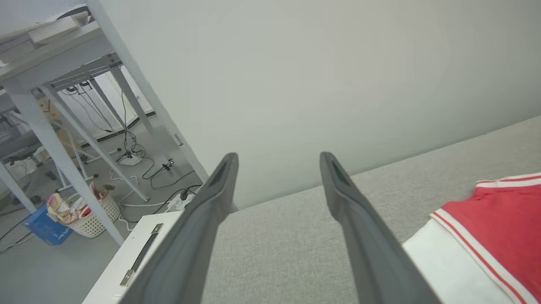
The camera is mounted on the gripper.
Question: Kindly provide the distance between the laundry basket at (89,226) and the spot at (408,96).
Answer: 1.423 m

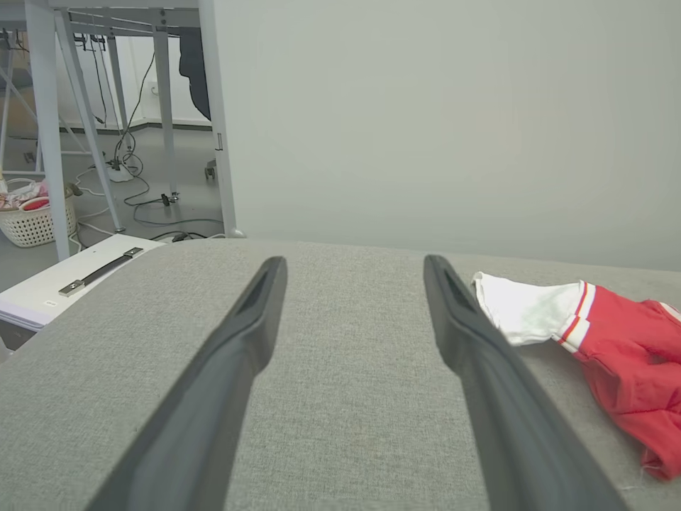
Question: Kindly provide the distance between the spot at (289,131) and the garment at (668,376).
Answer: 0.620 m

